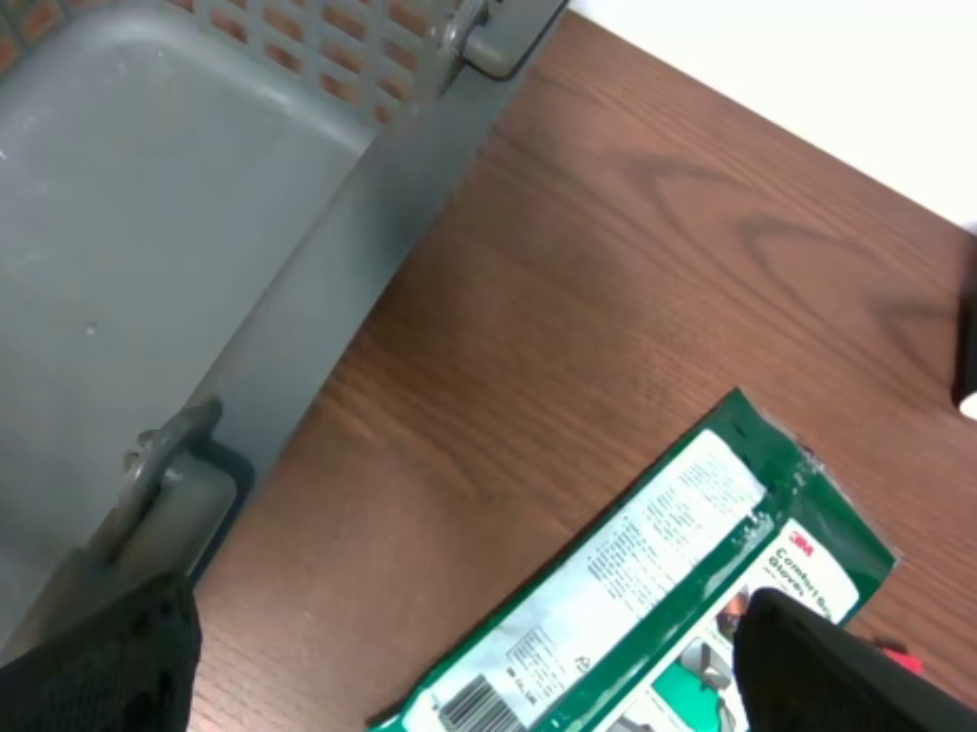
What's the planar correction from the current tool axis to the green packet (inches)? Digits only. Use signs: + is right and up.

+2.8, -8.6

How far forward until the jaws are level with the green packet (inches)? Digits only.

7.4

